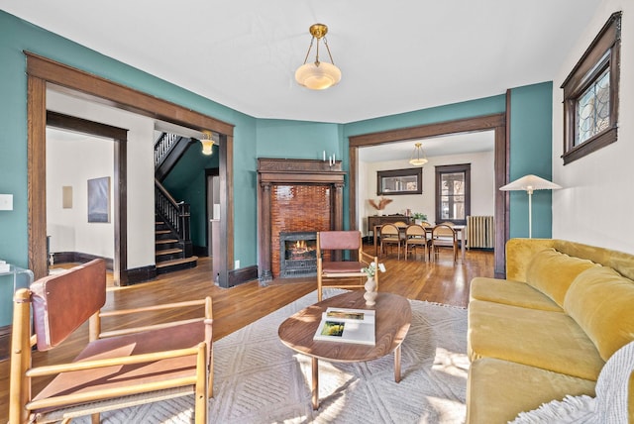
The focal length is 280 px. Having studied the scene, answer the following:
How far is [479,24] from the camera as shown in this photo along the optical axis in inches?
88.1

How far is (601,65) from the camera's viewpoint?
2.12 meters

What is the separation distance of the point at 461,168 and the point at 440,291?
4927mm

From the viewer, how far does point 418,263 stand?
5570mm

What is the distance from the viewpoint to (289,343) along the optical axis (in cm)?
155

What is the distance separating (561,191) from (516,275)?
1.13 metres

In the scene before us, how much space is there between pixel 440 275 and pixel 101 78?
4980mm

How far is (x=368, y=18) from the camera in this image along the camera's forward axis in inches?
85.1

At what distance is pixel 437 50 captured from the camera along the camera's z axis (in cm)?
262

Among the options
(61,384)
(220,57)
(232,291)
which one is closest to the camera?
(61,384)

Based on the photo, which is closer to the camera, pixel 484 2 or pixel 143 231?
pixel 484 2

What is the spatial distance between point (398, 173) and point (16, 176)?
7888 mm

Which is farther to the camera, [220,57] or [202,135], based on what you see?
[202,135]

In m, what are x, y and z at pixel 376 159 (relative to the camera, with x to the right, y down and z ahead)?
(1.76, -1.56, 8.19)

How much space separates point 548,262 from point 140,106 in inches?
160

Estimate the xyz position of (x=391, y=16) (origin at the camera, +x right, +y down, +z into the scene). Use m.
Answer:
(0.57, -1.50, 2.14)

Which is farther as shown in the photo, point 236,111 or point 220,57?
point 236,111

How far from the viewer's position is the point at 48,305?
1.06 meters

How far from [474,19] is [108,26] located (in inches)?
114

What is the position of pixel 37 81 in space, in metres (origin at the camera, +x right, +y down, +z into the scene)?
(-2.25, -1.05, 2.24)

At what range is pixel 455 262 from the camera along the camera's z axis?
551 cm

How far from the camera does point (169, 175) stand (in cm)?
667

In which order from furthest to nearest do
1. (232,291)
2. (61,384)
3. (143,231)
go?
(143,231) → (232,291) → (61,384)
